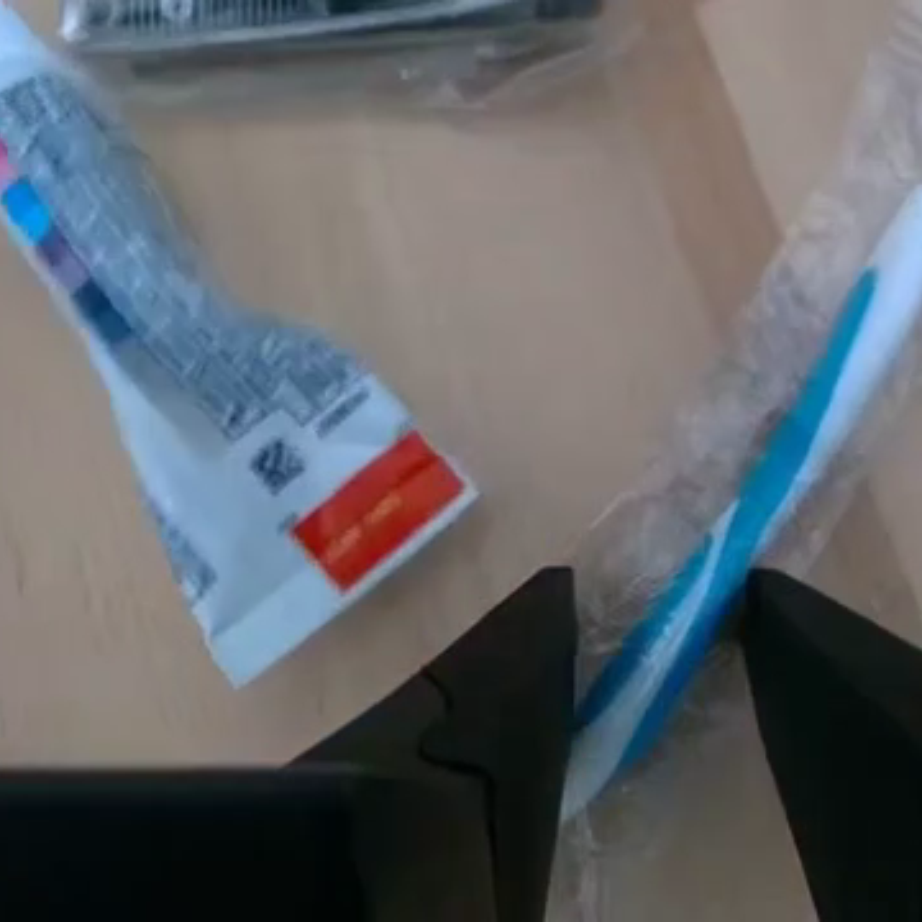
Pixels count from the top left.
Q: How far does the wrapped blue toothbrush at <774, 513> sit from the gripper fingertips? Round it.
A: about 2 centimeters
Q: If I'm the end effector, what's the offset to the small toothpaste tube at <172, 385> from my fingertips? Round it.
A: left by 6 centimeters, then up by 3 centimeters, then back by 0 centimeters
